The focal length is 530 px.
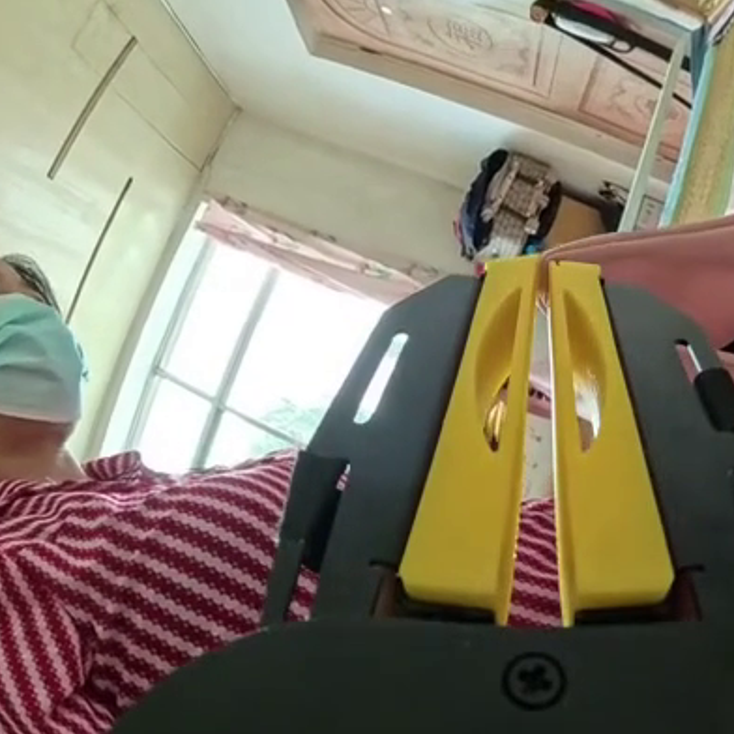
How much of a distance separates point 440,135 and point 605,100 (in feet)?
3.32

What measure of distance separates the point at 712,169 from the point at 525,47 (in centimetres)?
113.2

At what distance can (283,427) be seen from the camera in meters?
3.49

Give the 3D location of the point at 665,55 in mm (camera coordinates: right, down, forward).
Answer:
(798, -876, 1131)

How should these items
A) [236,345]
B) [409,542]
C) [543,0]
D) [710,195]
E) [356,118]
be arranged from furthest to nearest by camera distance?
1. [236,345]
2. [356,118]
3. [543,0]
4. [710,195]
5. [409,542]

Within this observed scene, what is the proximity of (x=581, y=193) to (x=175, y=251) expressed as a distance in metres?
2.56

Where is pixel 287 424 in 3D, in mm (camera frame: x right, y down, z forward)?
(-521, 368, 3486)

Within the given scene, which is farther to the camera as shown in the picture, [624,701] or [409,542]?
[409,542]

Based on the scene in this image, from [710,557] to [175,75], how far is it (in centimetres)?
330.4

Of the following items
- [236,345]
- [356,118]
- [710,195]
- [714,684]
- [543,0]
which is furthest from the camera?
[236,345]

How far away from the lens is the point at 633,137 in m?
1.84

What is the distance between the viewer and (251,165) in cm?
328.6

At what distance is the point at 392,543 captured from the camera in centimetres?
7.0

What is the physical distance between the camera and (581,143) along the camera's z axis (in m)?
1.99

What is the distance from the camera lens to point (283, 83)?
272.0cm

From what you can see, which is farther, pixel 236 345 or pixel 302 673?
pixel 236 345

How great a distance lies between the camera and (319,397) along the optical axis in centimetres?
347.7

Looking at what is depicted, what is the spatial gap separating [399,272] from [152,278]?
1685mm

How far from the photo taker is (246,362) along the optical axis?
11.702 ft

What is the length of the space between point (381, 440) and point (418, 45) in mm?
2310

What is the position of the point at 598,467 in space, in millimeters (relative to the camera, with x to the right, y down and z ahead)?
(32, 15, 71)

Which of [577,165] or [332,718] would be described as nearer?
[332,718]

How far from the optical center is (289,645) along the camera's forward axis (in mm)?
57
